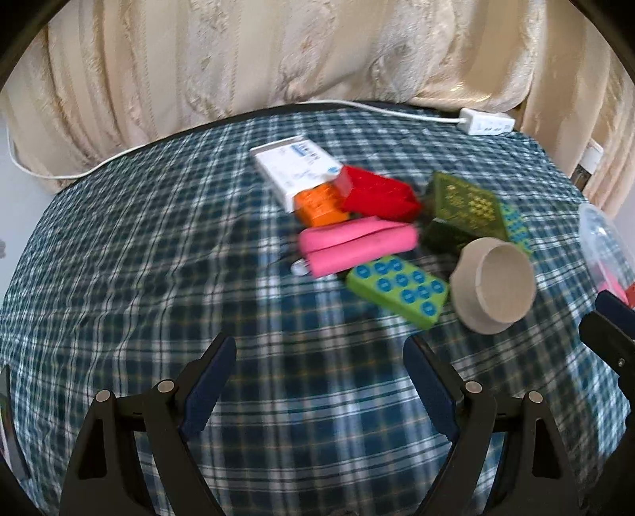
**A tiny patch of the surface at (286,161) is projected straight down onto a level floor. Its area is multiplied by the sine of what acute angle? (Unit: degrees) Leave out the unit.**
89

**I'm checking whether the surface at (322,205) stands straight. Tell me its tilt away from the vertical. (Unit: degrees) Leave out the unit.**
83

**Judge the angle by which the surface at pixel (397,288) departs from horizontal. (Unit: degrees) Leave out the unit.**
1

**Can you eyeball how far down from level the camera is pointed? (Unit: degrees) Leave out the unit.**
52

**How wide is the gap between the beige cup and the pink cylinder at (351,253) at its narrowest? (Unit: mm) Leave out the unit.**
31

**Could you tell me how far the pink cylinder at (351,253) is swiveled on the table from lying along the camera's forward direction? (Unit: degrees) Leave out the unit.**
70

